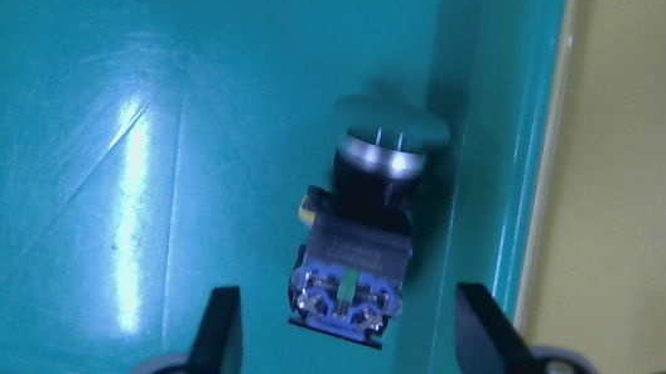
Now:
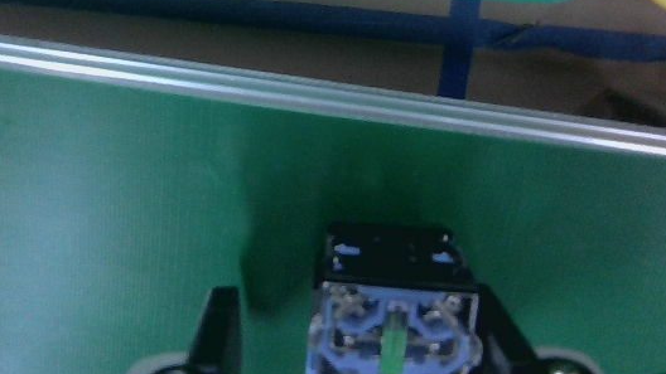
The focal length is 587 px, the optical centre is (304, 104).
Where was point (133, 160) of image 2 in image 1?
out of view
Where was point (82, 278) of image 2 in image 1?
out of view
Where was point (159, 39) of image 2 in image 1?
out of view
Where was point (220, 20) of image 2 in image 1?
out of view
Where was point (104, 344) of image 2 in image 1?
out of view
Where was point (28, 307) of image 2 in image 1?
out of view
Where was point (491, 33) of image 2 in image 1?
out of view
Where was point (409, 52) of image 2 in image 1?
out of view
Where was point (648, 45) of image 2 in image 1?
out of view
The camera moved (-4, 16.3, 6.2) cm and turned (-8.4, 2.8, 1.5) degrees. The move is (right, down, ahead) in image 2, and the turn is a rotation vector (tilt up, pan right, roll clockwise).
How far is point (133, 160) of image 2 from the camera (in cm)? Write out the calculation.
In image 1: out of view, so can't triangulate
Depth by eye ≈ 14.5 cm
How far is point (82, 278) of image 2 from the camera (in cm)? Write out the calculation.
In image 1: out of view, so can't triangulate
Depth by eye ≈ 15.5 cm
